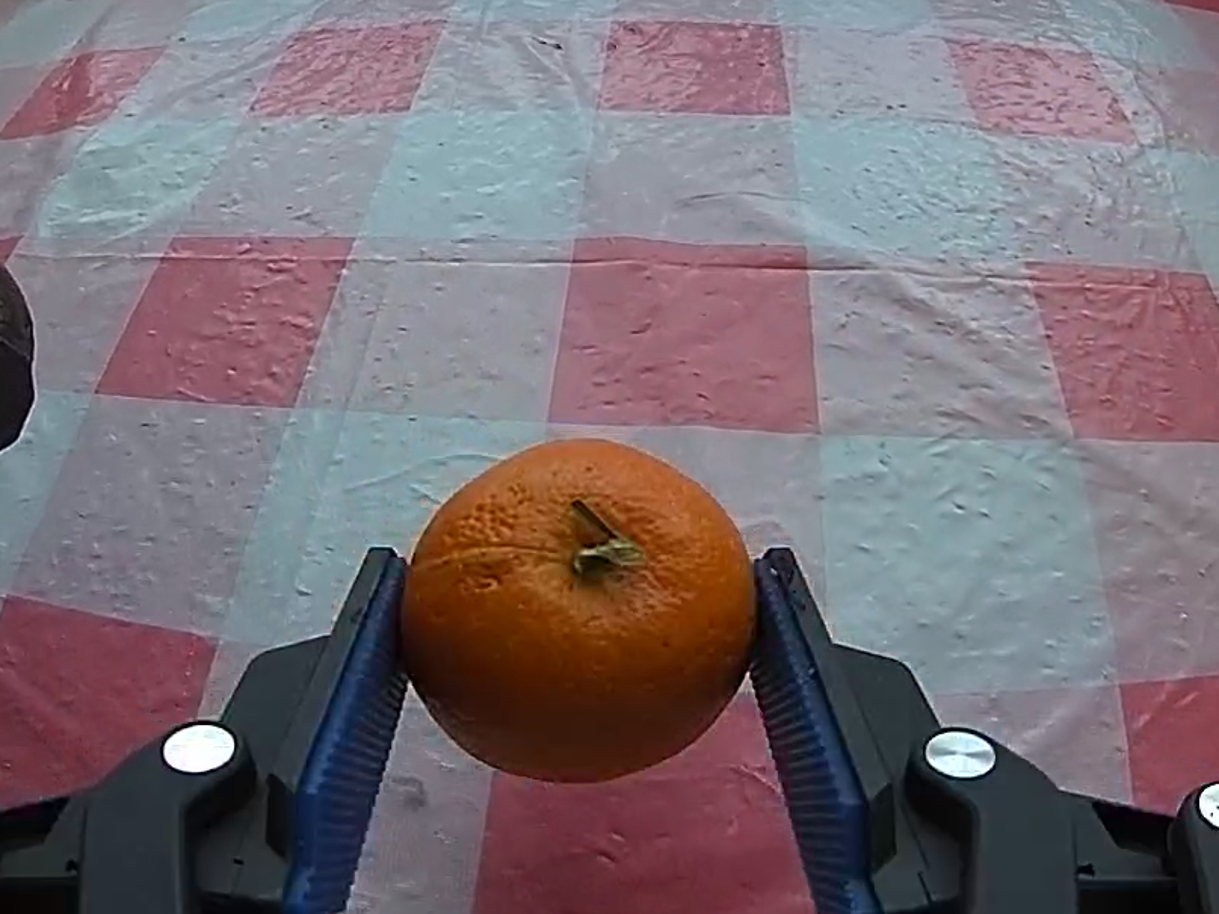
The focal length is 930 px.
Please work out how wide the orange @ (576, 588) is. 4.1cm
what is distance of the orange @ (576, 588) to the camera 9.9cm
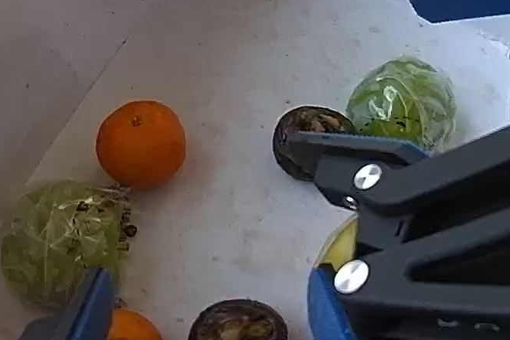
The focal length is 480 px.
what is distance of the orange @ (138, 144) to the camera 20.7cm
